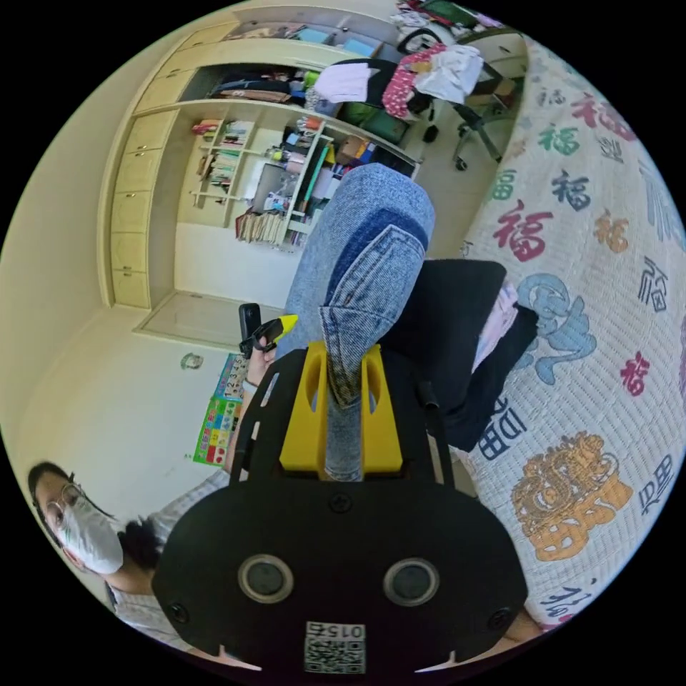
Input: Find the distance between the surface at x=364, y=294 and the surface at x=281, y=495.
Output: Roughly 8.8 cm in a straight line.
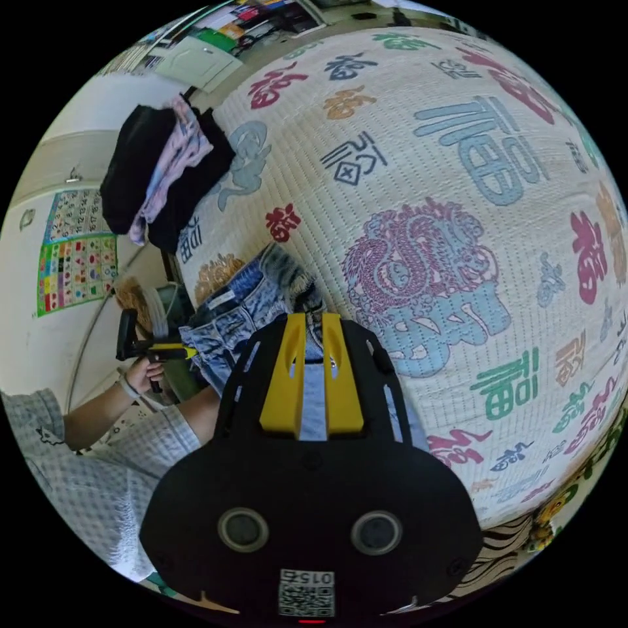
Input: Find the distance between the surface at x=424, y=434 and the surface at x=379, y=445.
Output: Roughly 21.8 cm in a straight line.
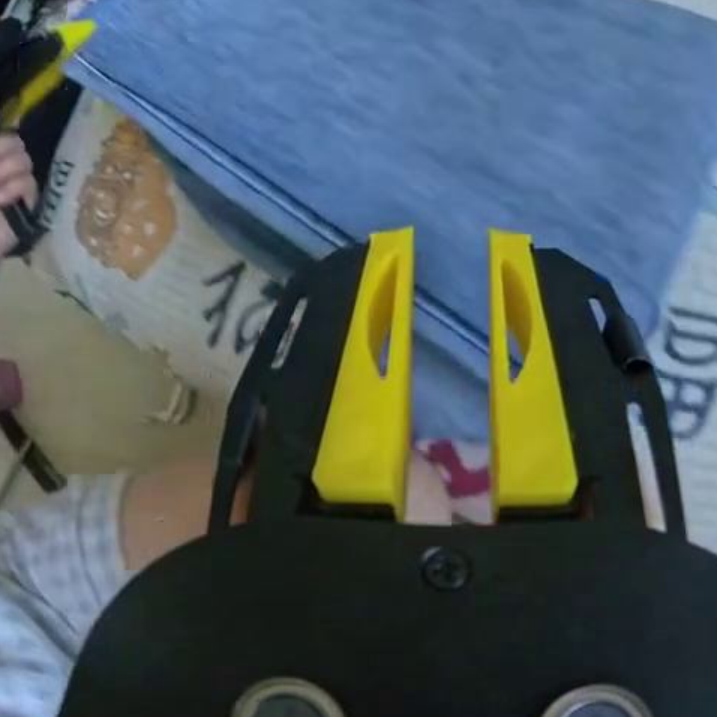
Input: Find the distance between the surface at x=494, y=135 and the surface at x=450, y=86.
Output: Roughly 3.9 cm in a straight line.
